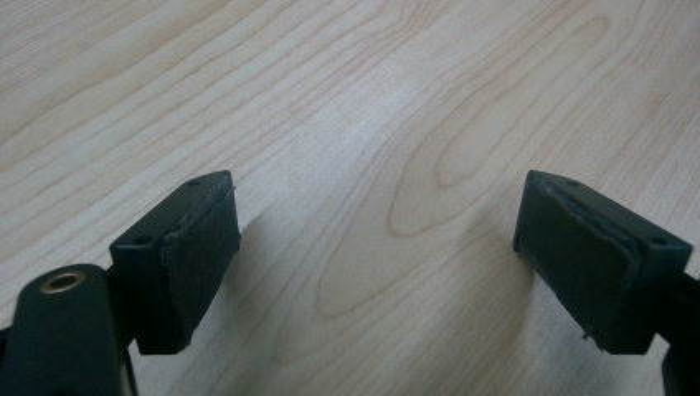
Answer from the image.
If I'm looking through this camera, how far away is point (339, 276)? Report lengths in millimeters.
99 mm
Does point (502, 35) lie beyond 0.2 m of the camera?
no
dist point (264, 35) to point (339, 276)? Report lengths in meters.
0.098 m
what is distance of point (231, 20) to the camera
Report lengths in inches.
5.6 in
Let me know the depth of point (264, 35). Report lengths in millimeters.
138 mm
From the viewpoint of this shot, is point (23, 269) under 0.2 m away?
yes
